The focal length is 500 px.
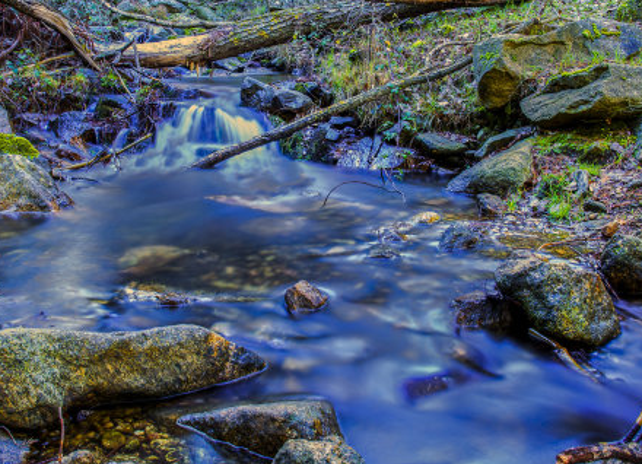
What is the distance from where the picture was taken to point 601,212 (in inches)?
185

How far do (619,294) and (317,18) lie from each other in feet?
20.7

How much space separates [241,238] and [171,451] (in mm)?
3102

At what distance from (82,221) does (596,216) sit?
17.2ft

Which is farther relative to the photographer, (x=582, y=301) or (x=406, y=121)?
(x=406, y=121)

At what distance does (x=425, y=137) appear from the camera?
6933 mm

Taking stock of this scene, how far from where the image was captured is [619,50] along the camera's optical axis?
252 inches

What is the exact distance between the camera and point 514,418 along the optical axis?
2.78 meters

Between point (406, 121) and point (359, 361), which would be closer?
point (359, 361)

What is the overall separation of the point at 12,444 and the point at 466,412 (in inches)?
88.8

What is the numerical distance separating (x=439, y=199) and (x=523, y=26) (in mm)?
2854

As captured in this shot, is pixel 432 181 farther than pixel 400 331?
Yes

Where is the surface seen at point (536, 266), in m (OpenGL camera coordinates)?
(1.29, -0.20, -3.16)

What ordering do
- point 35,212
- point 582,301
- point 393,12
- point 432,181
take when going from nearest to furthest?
point 582,301 → point 35,212 → point 432,181 → point 393,12

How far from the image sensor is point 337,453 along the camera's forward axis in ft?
6.57

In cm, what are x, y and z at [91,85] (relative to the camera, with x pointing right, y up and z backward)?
(-406, 259, -837)

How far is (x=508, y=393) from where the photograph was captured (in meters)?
2.95

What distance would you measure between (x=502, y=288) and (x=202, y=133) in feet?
20.0

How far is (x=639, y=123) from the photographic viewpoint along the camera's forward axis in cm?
545

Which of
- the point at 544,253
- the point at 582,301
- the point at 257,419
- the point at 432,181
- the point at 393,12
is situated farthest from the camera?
the point at 393,12

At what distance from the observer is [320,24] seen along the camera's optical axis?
812cm

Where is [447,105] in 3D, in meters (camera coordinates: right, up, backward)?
(1.72, 1.74, -6.96)

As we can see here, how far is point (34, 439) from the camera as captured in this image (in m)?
2.29
